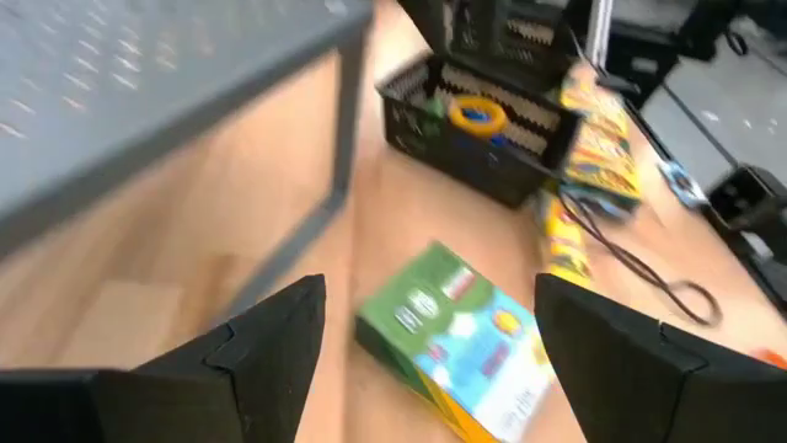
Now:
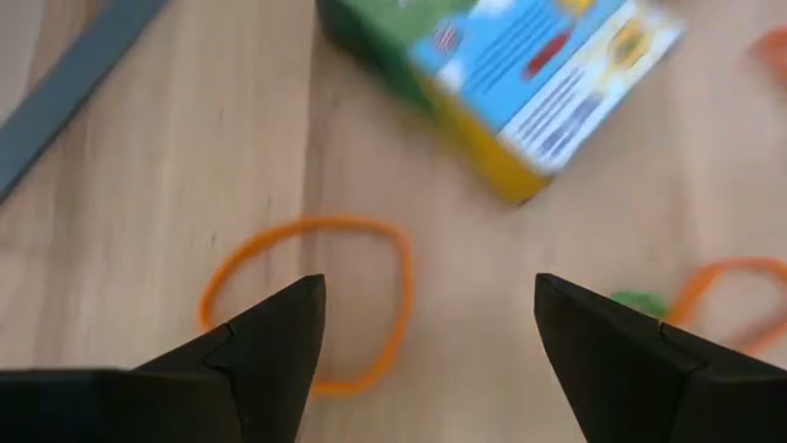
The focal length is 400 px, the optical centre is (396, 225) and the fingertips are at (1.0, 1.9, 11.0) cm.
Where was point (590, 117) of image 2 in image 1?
[527, 402]
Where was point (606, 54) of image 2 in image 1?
[531, 357]
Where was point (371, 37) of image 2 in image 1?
[391, 348]
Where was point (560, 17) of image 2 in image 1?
[501, 337]
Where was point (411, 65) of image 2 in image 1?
[416, 369]
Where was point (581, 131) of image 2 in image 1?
[523, 412]
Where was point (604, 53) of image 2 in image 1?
[529, 356]
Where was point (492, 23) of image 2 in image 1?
[461, 341]
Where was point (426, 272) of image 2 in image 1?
out of view
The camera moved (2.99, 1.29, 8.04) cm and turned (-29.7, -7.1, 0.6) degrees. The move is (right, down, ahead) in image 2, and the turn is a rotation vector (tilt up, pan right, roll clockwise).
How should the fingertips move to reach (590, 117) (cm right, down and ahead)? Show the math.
Same point in image 1: (527, 402)
Lens distortion: small
With the camera's turn undone = (527, 402) rotated by (29.7, 7.1, -0.6) degrees = (572, 185)
Shift in y = 185 - 117 = 68 px
Pixels from centre = 185 - 225 = -40 px
Depth = (focal length * move down - pixels from centre * move ahead) / shift = (400 * 1.29 - (-40) * 8.04) / 68 = (516 - (-321.6)) / 68 = 837.6 / 68 = 12.3 cm
Right of the camera = (x - centre x) * depth / focal length = (590 - 396) * 12.3 / 400 = 6.0 cm
Down from the camera = (y - centre y) * depth / focal length = (117 - 225) * 12.3 / 400 = -3.3 cm
From the fingertips = (right, down, depth) - fingertips = (6.0, -3.3, 12.3) - (1.0, 1.9, 11.0) = (5.0, -5.2, 1.3) cm
Is that point where the fingertips would close? no
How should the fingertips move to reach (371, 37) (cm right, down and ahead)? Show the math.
Same point in image 1: (391, 348)
Lens distortion: small
With the camera's turn undone = (391, 348) rotated by (29.7, 7.1, -0.6) degrees = (442, 135)
Shift in y = 135 - 37 = 98 px
Pixels from centre = 135 - 225 = -90 px
Depth = (focal length * move down - pixels from centre * move ahead) / shift = (400 * 1.29 - (-90) * 8.04) / 98 = (516 - (-723.6)) / 98 = 1239.6 / 98 = 12.6 cm
Right of the camera = (x - centre x) * depth / focal length = (371 - 396) * 12.6 / 400 = -0.8 cm
Down from the camera = (y - centre y) * depth / focal length = (37 - 225) * 12.6 / 400 = -5.9 cm
From the fingertips = (right, down, depth) - fingertips = (-0.8, -5.9, 12.6) - (1.0, 1.9, 11.0) = (-1.8, -7.8, 1.6) cm
Is that point where the fingertips would close? no
